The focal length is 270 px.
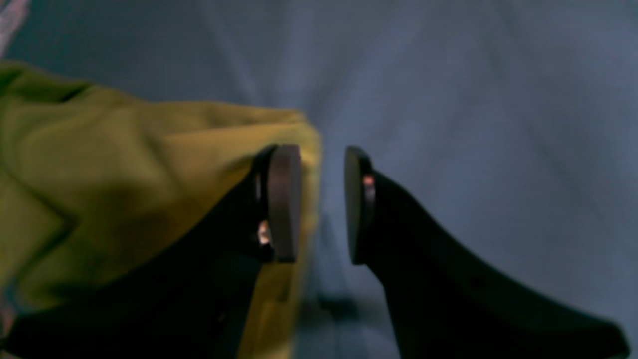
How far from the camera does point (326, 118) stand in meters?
0.161

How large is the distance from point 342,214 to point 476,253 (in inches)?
2.69

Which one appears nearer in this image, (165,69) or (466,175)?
(466,175)

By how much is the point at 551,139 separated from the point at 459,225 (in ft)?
0.193

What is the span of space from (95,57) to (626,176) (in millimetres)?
353

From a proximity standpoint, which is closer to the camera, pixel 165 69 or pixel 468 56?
pixel 468 56

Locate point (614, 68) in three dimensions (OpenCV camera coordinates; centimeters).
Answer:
(13.8, -5.2, 12.5)

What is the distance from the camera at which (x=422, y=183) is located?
5.60 inches

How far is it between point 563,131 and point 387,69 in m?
0.091

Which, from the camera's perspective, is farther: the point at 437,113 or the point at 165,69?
the point at 165,69

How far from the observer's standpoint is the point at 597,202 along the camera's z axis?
12.2 centimetres

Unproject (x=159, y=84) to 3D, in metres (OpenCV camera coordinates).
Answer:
(-0.119, -0.071, 0.202)

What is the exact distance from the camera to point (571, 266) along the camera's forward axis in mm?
122

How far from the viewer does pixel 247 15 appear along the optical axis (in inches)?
7.41

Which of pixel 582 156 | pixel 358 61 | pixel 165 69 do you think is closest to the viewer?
pixel 582 156

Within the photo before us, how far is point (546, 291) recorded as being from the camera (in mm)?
124

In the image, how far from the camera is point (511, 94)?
136 mm

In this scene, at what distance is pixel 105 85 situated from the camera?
21.6 cm

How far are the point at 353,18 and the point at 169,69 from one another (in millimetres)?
137

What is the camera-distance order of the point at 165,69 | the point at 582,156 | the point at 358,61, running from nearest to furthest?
the point at 582,156 → the point at 358,61 → the point at 165,69

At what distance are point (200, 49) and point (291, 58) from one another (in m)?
0.073

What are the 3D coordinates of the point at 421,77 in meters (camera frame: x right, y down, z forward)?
(0.056, -0.056, 0.149)

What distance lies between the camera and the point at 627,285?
0.116 m
